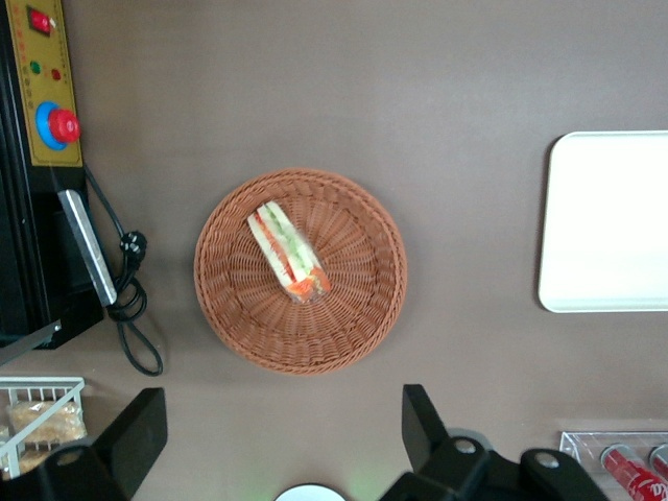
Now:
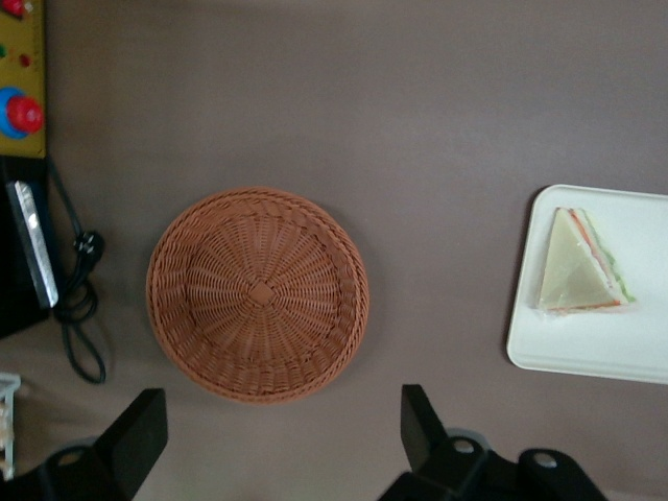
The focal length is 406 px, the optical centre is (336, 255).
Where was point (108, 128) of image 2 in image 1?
[137, 131]
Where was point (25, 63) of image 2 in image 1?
[57, 76]
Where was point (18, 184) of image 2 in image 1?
[68, 192]
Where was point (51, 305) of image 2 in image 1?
[111, 302]
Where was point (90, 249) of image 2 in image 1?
[136, 248]
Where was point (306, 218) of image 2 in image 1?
[338, 193]
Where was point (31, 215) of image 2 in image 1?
[84, 220]
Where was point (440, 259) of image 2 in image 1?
[467, 218]
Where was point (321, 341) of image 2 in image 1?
[363, 309]
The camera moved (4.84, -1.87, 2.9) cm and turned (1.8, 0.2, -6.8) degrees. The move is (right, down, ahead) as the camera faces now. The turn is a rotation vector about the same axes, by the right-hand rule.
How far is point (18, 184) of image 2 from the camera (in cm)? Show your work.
In image 1: (68, 192)
Lens distortion: small
Corrected for the turn = (68, 192) rotated by (-1.8, -0.2, 6.8) degrees = (76, 174)
Parallax in x = 76 - 18 = 58 px
Pixels from centre = 76 - 336 = -260 px
Depth = (focal length * move right - pixels from centre * move ahead) / parallax = (406 * 4.84 - (-260) * 2.9) / 58 = (1965.04 - (-754)) / 58 = 2719.04 / 58 = 46.9 cm
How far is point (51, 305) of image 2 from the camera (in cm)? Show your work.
In image 1: (111, 302)
Lens distortion: small
Corrected for the turn = (111, 302) rotated by (-1.8, -0.2, 6.8) degrees = (104, 288)
Parallax in x = 104 - 51 = 53 px
Pixels from centre = 104 - 336 = -232 px
Depth = (focal length * move right - pixels from centre * move ahead) / parallax = (406 * 4.84 - (-232) * 2.9) / 53 = (1965.04 - (-672.8)) / 53 = 2637.84 / 53 = 49.8 cm
